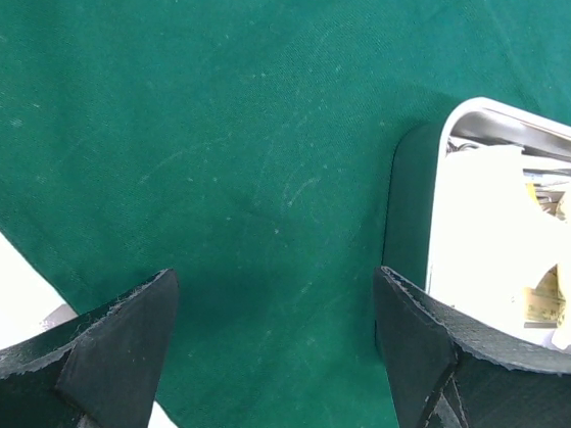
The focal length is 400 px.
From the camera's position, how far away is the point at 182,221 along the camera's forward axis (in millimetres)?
178

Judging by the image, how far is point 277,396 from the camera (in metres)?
0.196

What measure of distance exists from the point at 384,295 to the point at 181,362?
0.330 feet

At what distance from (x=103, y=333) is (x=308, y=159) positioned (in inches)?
5.33

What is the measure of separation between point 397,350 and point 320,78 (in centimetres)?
14.3

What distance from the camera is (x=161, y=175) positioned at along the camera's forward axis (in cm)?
17.5

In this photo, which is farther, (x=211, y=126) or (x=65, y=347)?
(x=211, y=126)

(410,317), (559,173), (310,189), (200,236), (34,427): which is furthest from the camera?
(559,173)

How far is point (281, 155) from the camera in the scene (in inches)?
7.74

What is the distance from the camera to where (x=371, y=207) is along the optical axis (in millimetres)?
216

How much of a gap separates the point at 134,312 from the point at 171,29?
0.422 ft

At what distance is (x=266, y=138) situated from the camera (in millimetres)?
193

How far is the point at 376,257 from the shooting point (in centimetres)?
21.8

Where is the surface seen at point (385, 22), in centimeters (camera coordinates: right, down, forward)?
(5.6, -10.8, 22.0)

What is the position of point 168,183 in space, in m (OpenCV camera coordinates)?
(-0.052, -0.014, 0.176)

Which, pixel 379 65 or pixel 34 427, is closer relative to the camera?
pixel 34 427

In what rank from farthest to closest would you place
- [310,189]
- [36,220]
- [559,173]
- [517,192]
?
[559,173], [517,192], [310,189], [36,220]

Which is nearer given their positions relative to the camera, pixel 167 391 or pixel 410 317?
pixel 410 317

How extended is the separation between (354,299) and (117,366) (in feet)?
0.458

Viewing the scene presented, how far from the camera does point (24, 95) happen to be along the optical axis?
15.5 centimetres

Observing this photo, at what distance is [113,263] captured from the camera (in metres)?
0.168

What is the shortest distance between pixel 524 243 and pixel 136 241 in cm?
20.9

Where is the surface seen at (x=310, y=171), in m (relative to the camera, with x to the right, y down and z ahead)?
(0.013, -0.022, 0.203)
